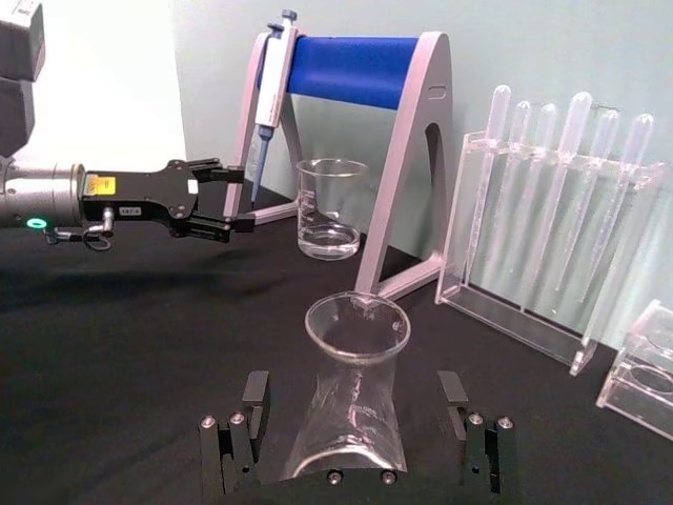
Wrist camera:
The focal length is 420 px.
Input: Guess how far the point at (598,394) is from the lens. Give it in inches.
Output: 13.5 inches.
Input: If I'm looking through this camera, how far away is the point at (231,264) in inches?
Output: 20.6 inches.
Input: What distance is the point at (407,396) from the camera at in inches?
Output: 13.2 inches.
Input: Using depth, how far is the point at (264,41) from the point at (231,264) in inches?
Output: 11.3 inches.
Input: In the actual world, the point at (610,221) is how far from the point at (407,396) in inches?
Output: 9.5 inches.
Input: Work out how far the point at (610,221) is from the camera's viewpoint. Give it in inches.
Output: 14.6 inches.
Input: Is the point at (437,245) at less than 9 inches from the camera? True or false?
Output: False.
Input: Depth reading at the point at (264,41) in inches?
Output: 20.6 inches.
